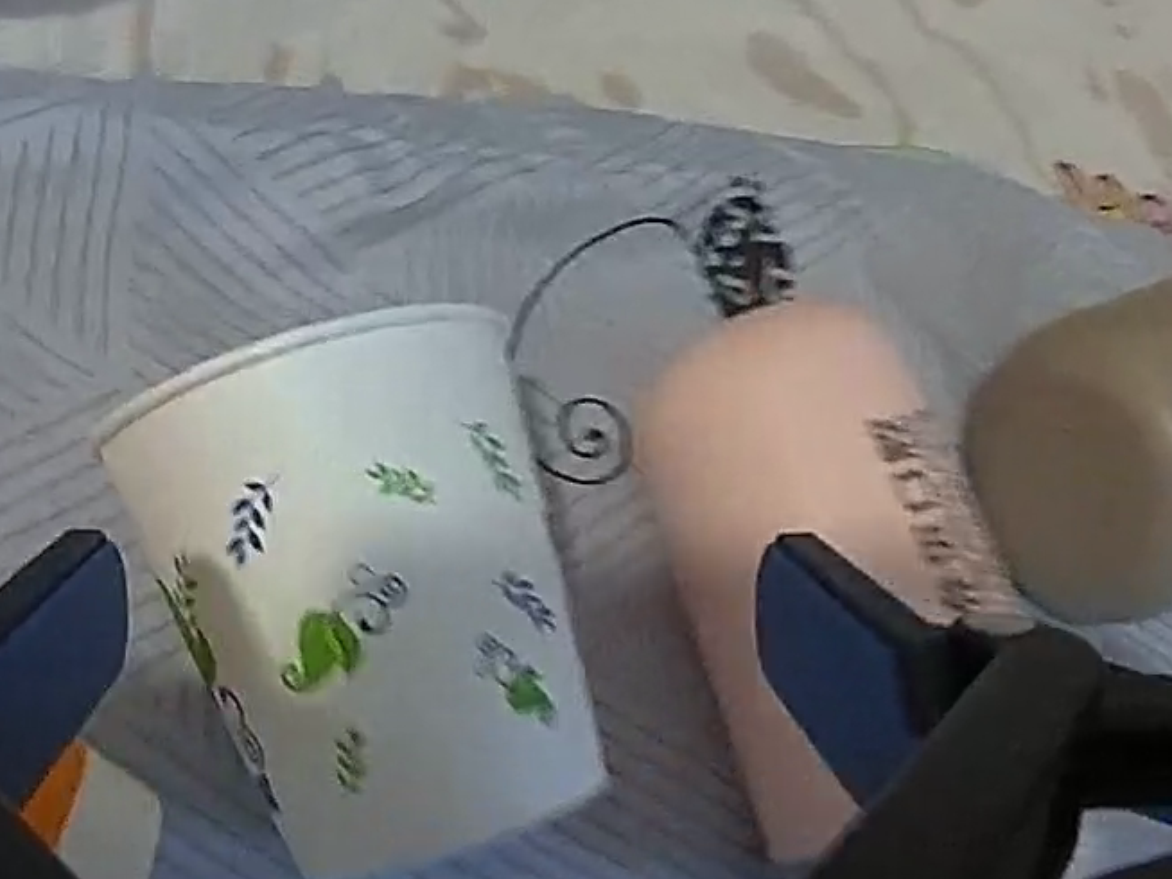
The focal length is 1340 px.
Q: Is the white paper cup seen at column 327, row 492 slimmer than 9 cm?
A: yep
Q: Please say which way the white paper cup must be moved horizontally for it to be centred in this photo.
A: right
